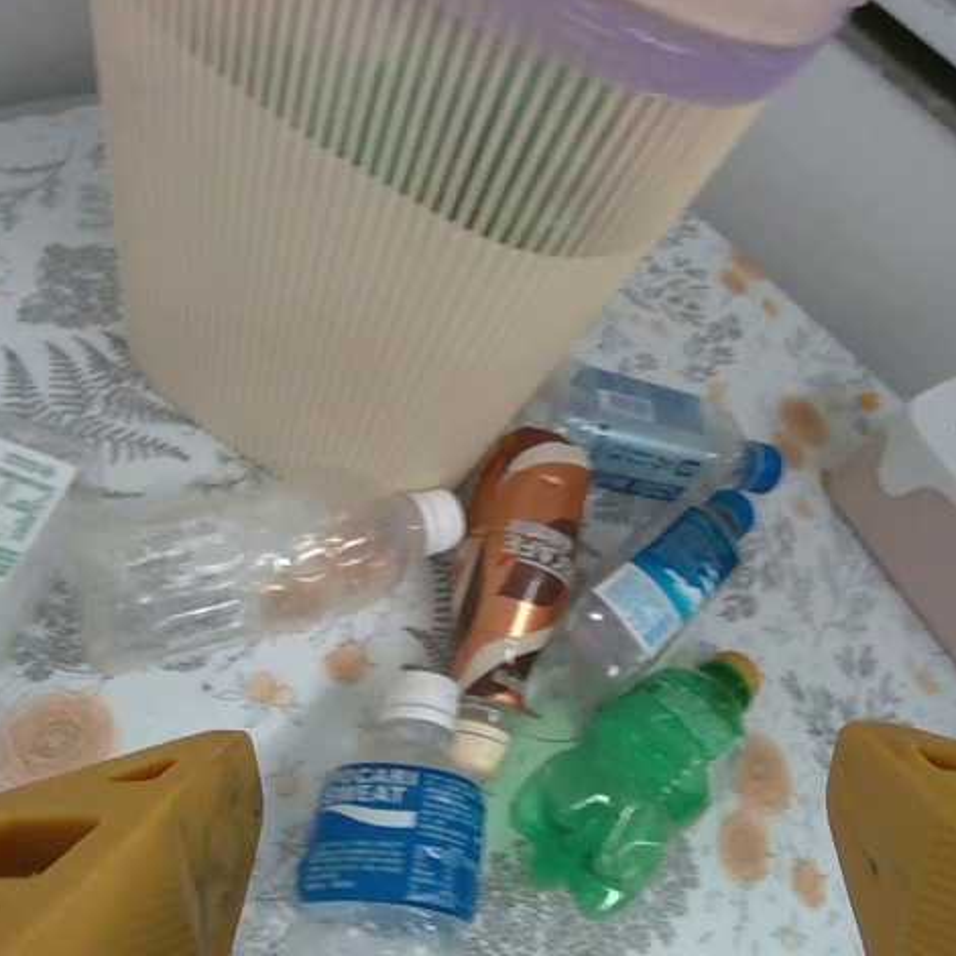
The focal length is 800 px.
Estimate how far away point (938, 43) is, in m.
0.63
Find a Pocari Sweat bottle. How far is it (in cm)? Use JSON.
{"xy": [389, 865], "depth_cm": 26.6}
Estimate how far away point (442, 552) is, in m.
0.41
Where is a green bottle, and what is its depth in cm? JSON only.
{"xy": [603, 808], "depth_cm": 30.5}
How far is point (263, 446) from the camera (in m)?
0.38
